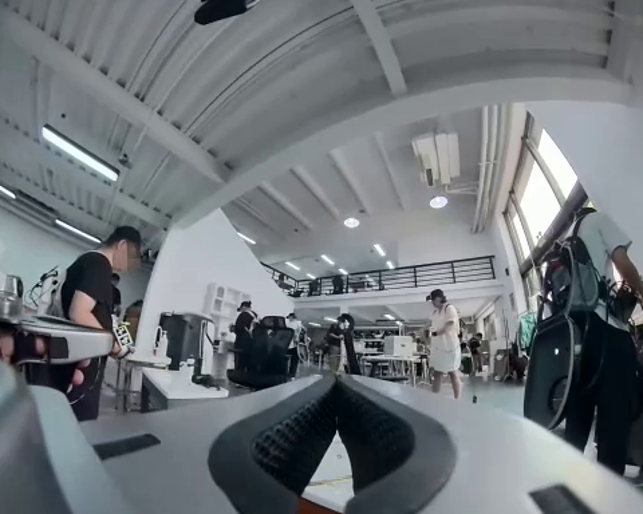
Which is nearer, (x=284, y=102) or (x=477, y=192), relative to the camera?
(x=284, y=102)

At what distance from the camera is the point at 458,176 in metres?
5.250

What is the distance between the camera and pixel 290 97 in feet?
5.013

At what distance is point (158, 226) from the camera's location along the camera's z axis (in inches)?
126.24

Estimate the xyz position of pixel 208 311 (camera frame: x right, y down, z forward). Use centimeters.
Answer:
(-243.0, 111.6, 396.6)

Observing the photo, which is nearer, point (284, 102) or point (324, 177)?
point (284, 102)

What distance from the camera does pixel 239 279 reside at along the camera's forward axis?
5005mm

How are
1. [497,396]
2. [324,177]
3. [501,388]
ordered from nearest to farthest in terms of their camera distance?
1. [497,396]
2. [501,388]
3. [324,177]

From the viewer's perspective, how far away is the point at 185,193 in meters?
2.737

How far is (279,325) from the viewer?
8.244ft

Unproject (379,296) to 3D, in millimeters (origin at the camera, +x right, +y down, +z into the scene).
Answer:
(2137, 1444, 7144)

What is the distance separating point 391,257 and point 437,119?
15.927ft

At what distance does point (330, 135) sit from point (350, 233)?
23.370 ft

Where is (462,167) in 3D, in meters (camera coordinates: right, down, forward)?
(4.174, -2.779, 5.080)

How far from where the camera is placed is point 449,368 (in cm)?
215.8

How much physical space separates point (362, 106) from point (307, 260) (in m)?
7.933

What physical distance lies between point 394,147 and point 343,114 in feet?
16.387

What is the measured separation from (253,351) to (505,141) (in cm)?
632.2

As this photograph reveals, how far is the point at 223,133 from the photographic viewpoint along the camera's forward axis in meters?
1.872

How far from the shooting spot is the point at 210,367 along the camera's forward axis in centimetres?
271.2

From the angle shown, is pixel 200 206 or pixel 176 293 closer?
pixel 200 206

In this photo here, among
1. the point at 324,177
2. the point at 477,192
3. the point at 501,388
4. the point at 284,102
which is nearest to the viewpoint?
the point at 284,102

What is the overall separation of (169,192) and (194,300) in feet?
7.097
